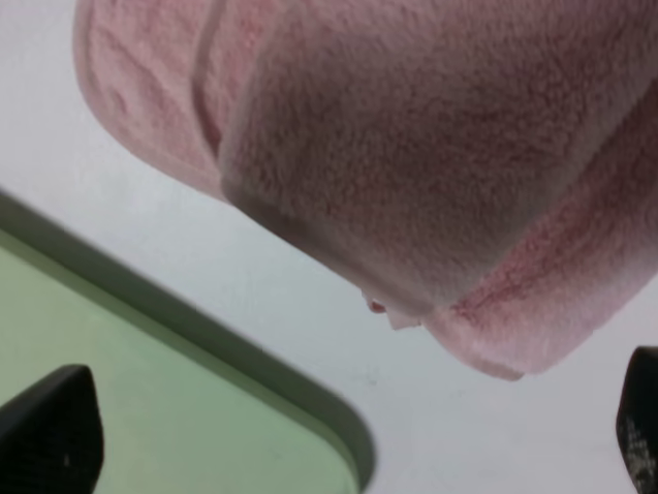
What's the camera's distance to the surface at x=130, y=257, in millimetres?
207
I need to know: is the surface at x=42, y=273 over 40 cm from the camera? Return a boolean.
False
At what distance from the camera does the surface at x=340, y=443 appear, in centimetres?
22.5
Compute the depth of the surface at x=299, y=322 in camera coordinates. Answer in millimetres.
210
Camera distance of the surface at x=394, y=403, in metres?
0.219
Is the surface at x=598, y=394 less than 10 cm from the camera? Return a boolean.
False
